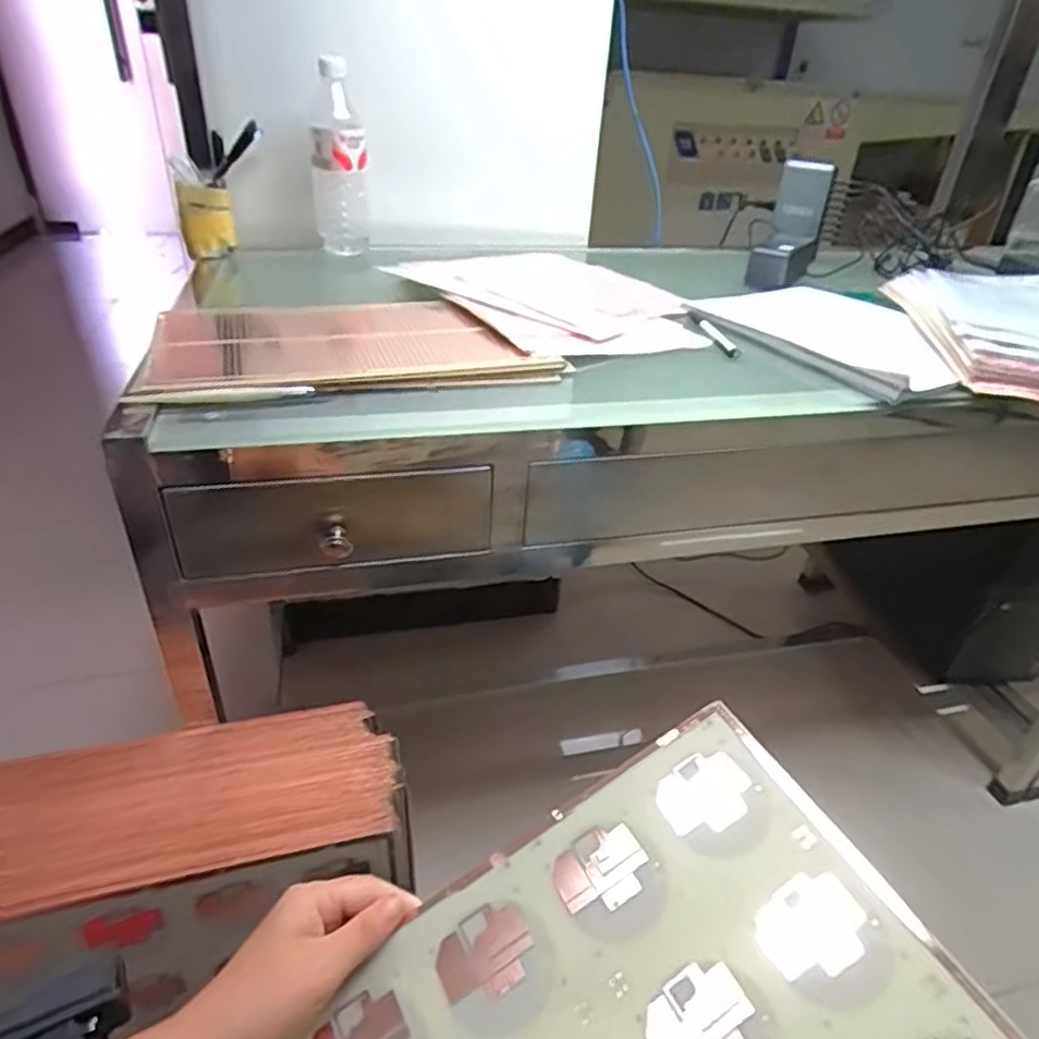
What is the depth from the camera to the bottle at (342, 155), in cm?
89.8
